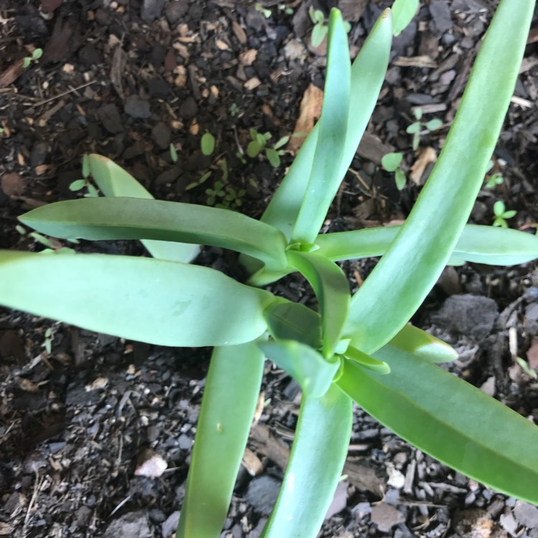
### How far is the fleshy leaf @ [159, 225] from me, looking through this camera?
About 25.7 cm.

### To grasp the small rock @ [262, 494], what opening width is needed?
My estimate is 1.6 cm.

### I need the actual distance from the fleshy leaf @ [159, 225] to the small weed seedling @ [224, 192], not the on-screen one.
9.3 cm

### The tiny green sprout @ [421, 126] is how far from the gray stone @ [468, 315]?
Around 9.6 cm.

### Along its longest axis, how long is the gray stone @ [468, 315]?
Maybe 3.0 cm.

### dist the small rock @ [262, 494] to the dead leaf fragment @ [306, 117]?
17.6 cm

